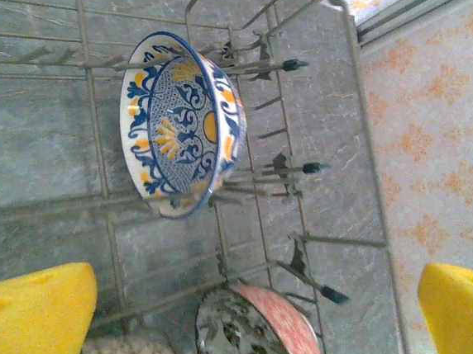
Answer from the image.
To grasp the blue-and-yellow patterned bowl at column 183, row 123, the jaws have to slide left.
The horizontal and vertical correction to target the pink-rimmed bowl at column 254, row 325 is 0.3 centimeters to the left and 17.6 centimeters down.
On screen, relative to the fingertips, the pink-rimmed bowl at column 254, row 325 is lower.
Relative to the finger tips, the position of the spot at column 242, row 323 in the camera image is lower.
